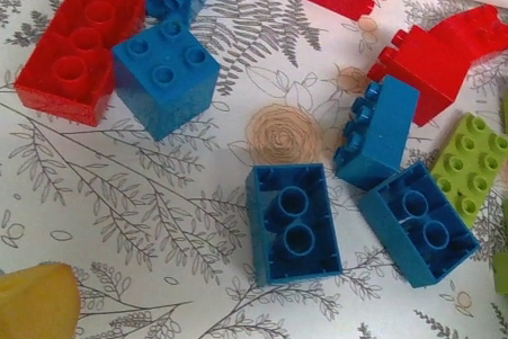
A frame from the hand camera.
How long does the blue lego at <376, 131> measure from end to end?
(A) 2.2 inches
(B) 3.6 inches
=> A
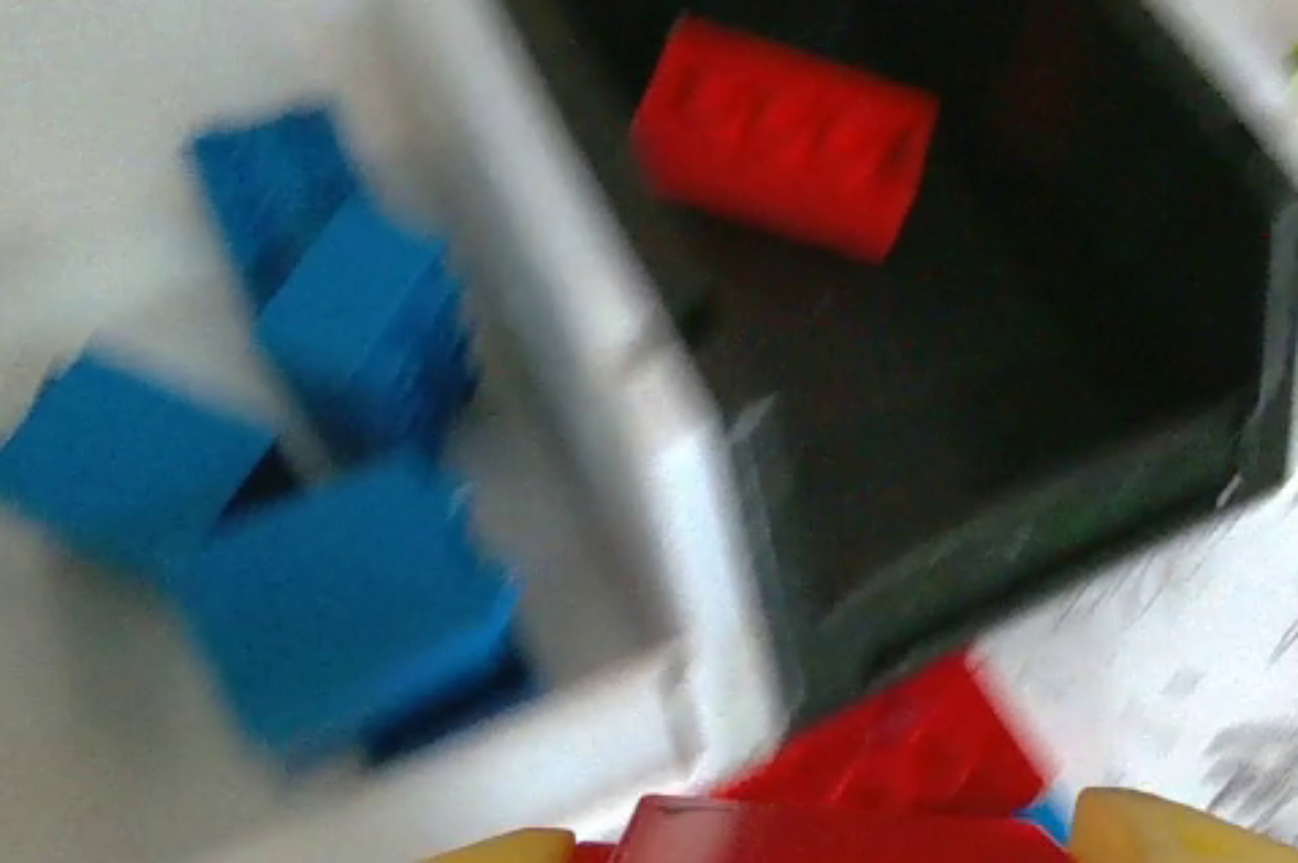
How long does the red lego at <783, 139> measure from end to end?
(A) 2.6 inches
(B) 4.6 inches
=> A
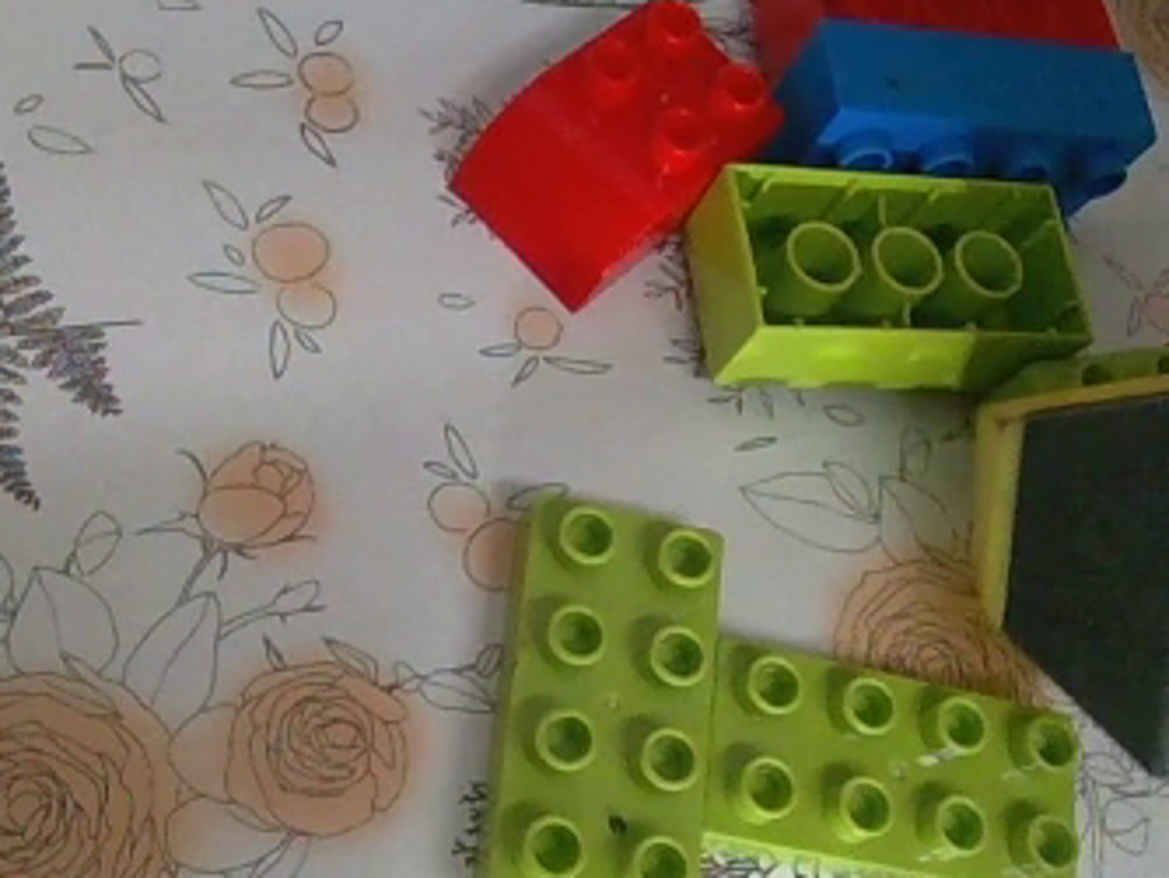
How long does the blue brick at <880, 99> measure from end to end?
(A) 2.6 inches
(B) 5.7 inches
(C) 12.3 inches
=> A
